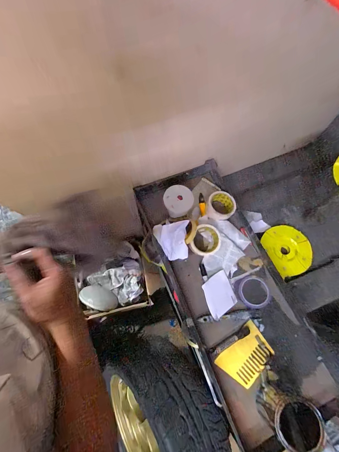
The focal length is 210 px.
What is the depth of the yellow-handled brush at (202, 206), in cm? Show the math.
Opposite edges: (200, 192), (203, 216)
Actual size across the view ≈ 8.0 cm
Apparent size = √((203 − 200)² + (216 − 192)²) = 24 px
Depth = focal length × actual size ÷ apparent size = 210 × 8.0 ÷ 24 = 70.0 cm
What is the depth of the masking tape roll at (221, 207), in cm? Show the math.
Opposite edges: (207, 205), (236, 205)
Actual size across the view ≈ 9.9 cm
Apparent size = 236 − 207 = 29 px
Depth = focal length × actual size ÷ apparent size = 210 × 9.9 ÷ 29 = 71.7 cm
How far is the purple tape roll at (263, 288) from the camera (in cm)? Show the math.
Opposite edges: (254, 275), (254, 309)
Actual size across the view ≈ 10.5 cm
Apparent size = 309 − 275 = 34 px
Depth = focal length × actual size ÷ apparent size = 210 × 10.5 ÷ 34 = 64.9 cm
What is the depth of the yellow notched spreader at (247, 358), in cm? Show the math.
Opposite edges: (263, 336), (228, 376)
Actual size across the view ≈ 14.5 cm
Apparent size = √((263 − 228)² + (376 − 336)²) = 53 px
Depth = focal length × actual size ÷ apparent size = 210 × 14.5 ÷ 53 = 57.5 cm
